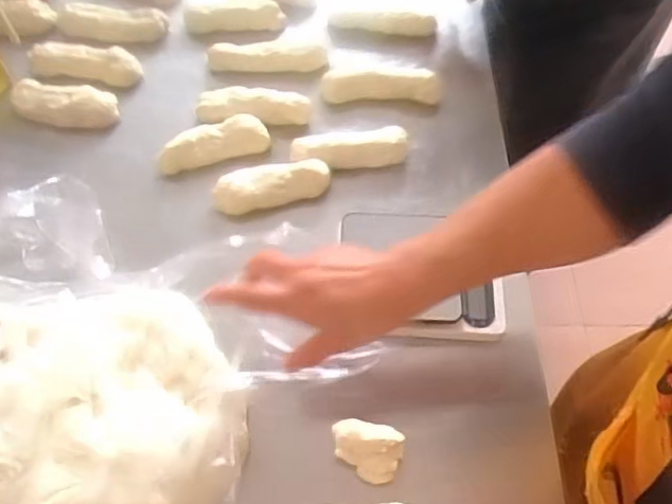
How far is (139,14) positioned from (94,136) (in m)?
0.190

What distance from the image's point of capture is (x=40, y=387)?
50.6cm

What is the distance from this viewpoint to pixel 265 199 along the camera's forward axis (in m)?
0.692

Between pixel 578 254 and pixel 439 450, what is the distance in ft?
1.284

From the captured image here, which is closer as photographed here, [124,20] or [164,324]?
[164,324]

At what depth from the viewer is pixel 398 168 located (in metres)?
0.735

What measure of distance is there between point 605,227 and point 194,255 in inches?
14.69

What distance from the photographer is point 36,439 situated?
0.481 meters

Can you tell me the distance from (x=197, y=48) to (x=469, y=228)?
1.859 ft

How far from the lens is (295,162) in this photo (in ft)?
2.287

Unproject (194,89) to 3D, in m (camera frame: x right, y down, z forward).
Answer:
(-0.187, -0.215, 0.809)

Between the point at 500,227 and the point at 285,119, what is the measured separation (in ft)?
1.253

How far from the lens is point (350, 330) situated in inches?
18.90

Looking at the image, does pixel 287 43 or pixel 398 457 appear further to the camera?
pixel 287 43

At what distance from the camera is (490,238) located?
45.3 cm

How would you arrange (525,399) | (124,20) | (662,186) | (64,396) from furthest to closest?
(124,20) > (525,399) > (64,396) > (662,186)

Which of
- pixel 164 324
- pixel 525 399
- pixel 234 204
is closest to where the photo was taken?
pixel 164 324

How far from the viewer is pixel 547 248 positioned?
1.492 feet

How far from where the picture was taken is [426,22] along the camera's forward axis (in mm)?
850

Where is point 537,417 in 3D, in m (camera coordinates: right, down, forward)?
(0.256, 0.210, 0.775)

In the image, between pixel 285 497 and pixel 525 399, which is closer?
pixel 285 497

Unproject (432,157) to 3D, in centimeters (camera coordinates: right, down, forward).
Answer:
(12.1, -11.9, 76.5)

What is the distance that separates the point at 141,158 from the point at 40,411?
369 millimetres
